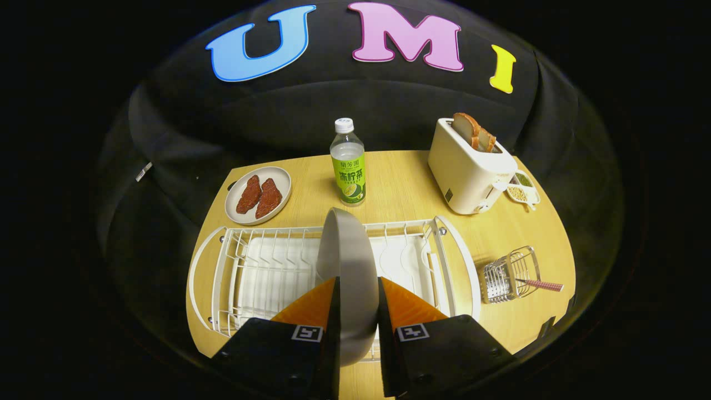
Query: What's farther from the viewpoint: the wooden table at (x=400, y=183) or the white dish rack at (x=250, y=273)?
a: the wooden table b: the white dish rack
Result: a
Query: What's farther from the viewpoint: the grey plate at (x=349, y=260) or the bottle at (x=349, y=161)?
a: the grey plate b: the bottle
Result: b
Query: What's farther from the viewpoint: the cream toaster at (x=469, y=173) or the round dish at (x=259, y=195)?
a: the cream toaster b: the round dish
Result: b
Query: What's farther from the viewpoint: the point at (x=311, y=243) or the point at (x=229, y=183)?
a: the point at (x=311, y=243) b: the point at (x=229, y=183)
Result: b
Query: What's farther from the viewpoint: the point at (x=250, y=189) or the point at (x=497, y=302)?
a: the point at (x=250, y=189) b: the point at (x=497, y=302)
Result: a
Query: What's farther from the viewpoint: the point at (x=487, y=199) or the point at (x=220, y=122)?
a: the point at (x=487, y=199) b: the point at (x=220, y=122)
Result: b
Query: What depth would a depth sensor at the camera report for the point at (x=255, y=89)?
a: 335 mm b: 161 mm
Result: a
